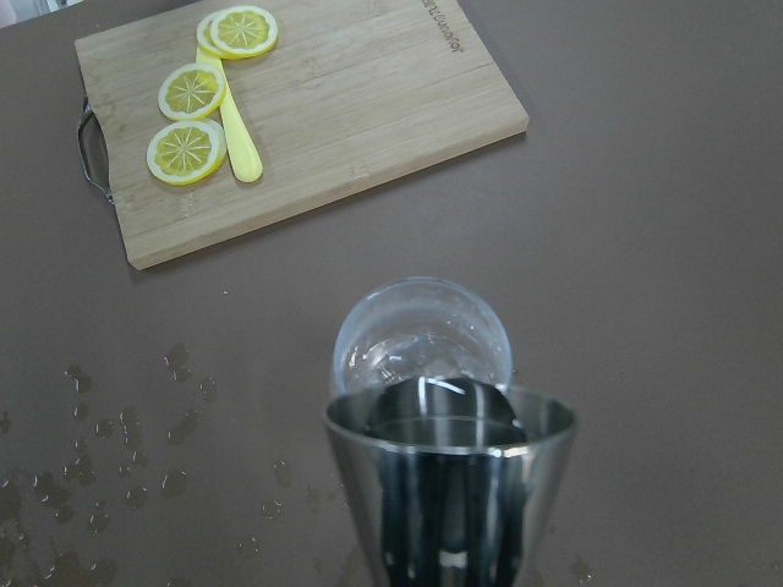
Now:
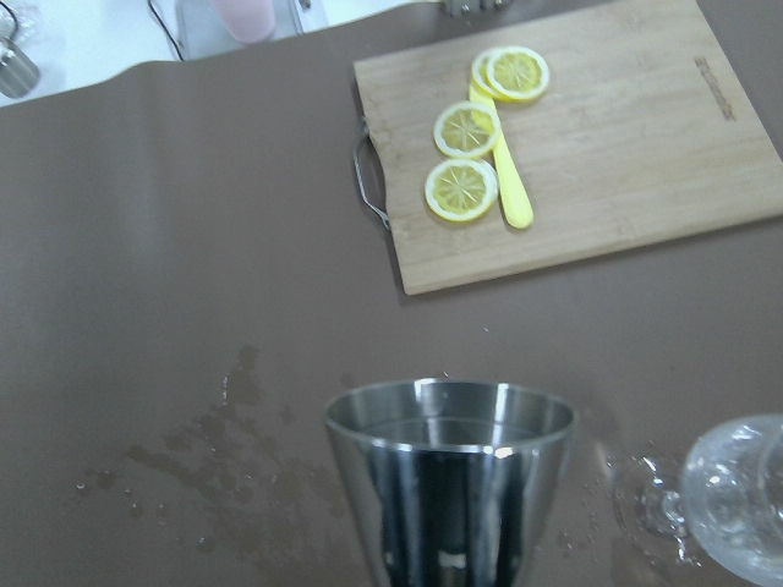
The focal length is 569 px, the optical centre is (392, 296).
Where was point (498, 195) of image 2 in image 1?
[226, 151]
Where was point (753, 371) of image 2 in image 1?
[496, 290]
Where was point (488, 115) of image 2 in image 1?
[213, 74]
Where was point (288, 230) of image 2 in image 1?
[8, 223]
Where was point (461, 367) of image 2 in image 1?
[200, 336]
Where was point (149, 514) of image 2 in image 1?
out of view
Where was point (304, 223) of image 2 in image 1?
[26, 212]
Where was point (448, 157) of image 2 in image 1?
[173, 121]
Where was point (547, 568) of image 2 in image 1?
[296, 532]
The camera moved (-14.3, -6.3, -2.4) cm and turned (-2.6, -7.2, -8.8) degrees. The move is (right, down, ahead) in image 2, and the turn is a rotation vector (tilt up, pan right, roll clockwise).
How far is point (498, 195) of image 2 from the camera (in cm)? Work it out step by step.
In image 1: (226, 151)
Lens distortion: small
Corrected for the turn = (226, 151) rotated by (2.6, 7.2, 8.8) degrees = (325, 109)
Disparity in x = 325 - 498 = -173 px
Pixels from centre = 325 - 392 = -67 px
Depth = (focal length · move right - pixels from centre · move ahead) / disparity = (569 · (-14.3) - (-67) · (-2.4)) / (-173) = (-8136.7 - 160.8) / (-173) = -8297.5 / (-173) = 48.0 cm
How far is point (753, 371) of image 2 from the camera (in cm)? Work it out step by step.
In image 1: (496, 290)
Lens distortion: small
Corrected for the turn = (496, 290) rotated by (2.6, 7.2, 8.8) degrees = (574, 286)
Disparity in x = 574 - 753 = -179 px
Pixels from centre = 574 - 392 = 182 px
Depth = (focal length · move right - pixels from centre · move ahead) / disparity = (569 · (-14.3) - 182 · (-2.4)) / (-179) = (-8136.7 - (-436.8)) / (-179) = -7699.9 / (-179) = 43.0 cm
